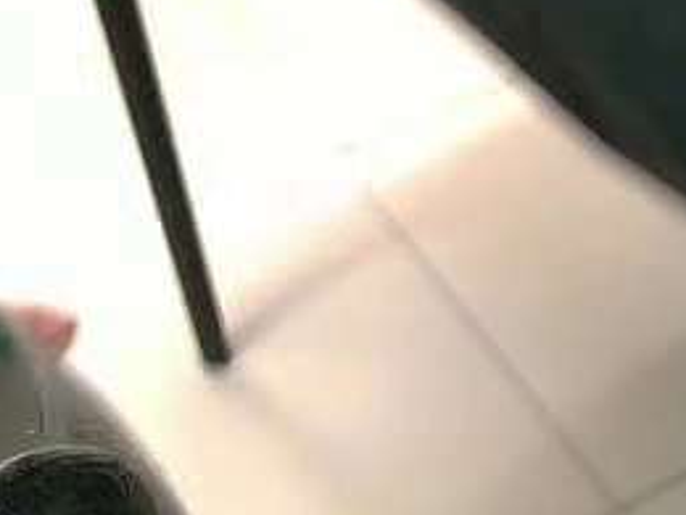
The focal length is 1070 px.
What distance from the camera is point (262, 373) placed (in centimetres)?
105.2

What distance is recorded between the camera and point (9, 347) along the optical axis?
35.0 cm

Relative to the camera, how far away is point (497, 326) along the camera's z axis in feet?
3.51

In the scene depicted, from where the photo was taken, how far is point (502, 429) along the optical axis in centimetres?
98.3

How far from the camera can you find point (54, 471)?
0.287 feet

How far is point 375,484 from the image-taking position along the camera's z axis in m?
0.95

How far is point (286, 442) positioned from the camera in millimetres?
993

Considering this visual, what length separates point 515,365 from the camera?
3.384 feet
